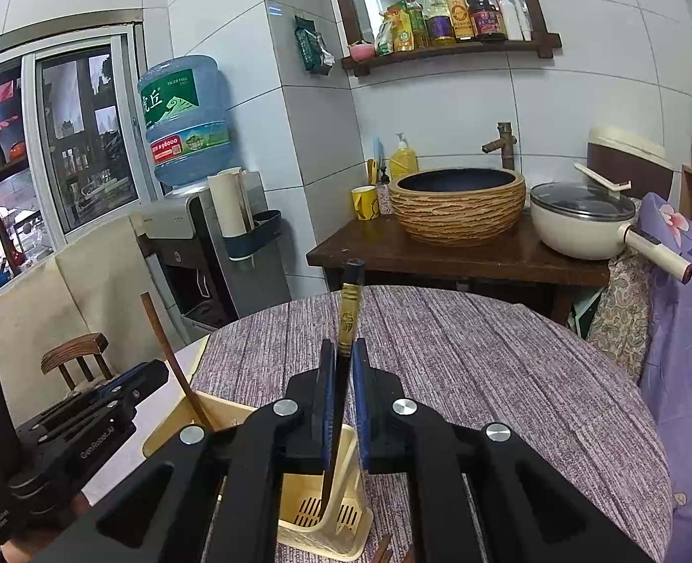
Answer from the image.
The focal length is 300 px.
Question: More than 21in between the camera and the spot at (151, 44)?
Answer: yes

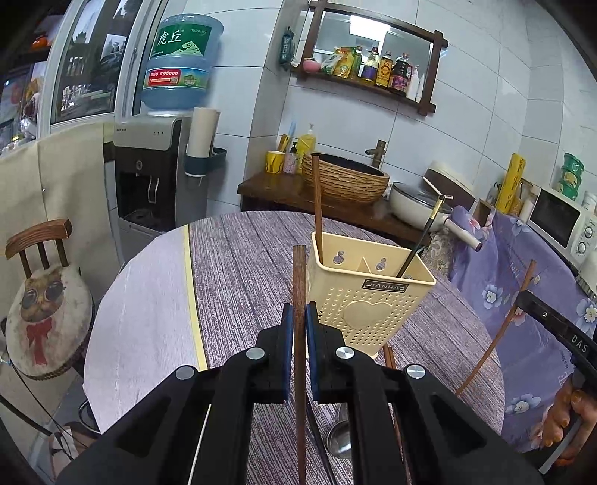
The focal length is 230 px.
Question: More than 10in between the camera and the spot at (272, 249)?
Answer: yes

